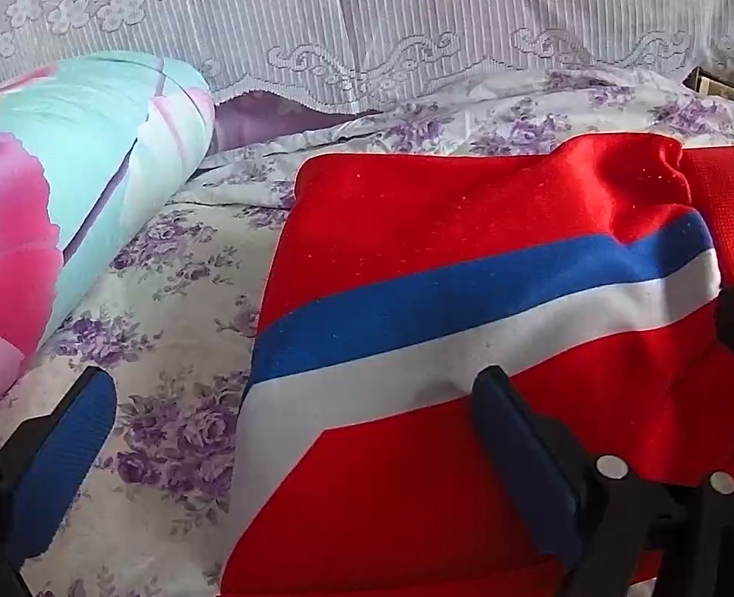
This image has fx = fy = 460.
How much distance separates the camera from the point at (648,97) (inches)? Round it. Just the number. 12
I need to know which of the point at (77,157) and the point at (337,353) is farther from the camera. point at (77,157)
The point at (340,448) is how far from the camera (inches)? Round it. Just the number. 4
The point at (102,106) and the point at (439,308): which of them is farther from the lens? point at (102,106)
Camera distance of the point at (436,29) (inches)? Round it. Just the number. 13
